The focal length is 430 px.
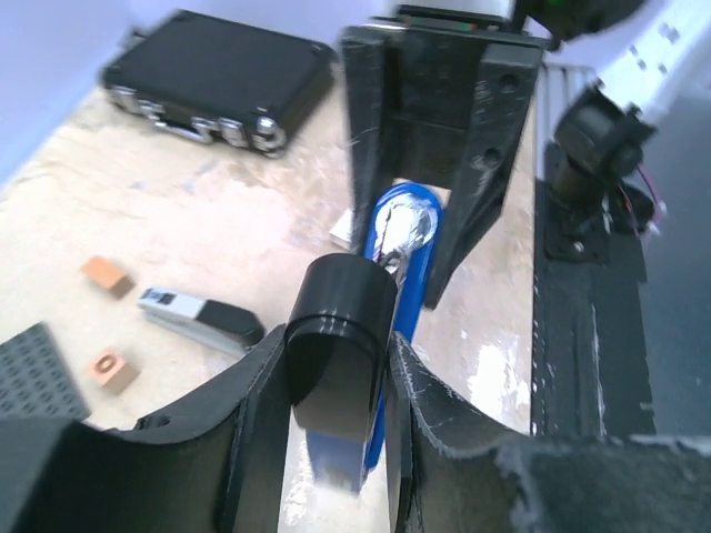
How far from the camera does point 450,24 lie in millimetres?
185

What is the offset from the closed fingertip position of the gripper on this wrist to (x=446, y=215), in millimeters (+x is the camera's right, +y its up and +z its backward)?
(48, 50, -60)

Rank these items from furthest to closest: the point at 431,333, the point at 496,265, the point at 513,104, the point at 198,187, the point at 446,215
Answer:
1. the point at 198,187
2. the point at 496,265
3. the point at 431,333
4. the point at 446,215
5. the point at 513,104

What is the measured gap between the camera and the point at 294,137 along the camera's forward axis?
0.63 meters

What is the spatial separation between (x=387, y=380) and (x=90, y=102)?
0.79 m

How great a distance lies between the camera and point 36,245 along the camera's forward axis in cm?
52.8

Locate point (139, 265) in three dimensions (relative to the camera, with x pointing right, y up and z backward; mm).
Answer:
(-265, 5, -512)

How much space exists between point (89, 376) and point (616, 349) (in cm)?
54.1

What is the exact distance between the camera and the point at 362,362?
0.11 meters

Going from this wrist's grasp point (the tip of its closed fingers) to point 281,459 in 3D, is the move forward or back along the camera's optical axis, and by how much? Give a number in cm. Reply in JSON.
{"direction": "back", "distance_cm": 5.2}

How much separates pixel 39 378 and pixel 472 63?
1.591 feet

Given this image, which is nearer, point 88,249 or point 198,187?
point 88,249

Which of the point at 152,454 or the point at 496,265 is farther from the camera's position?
the point at 496,265

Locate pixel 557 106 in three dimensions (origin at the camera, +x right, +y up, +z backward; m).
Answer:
(0.300, 0.252, -0.661)

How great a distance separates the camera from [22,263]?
51.3 cm

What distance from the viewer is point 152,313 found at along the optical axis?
0.46m

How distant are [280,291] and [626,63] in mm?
418

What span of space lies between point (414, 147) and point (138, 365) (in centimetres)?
37.2

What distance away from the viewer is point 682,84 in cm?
40.1

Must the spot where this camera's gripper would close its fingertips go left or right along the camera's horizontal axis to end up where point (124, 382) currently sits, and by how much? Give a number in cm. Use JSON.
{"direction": "left", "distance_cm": 22.7}

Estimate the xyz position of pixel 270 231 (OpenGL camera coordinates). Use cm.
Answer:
(-11.4, 4.8, -53.9)

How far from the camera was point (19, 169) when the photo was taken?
600mm

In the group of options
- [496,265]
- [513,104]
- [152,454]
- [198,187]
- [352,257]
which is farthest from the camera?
[198,187]

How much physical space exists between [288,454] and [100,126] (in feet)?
2.34

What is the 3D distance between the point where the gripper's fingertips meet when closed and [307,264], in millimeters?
368

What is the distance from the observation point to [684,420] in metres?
0.40

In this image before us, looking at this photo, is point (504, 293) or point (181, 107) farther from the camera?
point (181, 107)
